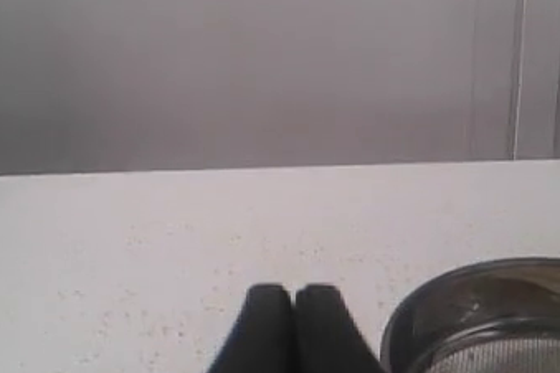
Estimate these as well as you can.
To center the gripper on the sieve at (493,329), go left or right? Right, I think.
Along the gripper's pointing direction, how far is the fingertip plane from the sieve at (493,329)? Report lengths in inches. Roughly 11.7 inches.
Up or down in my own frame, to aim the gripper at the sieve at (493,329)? Move the gripper down.
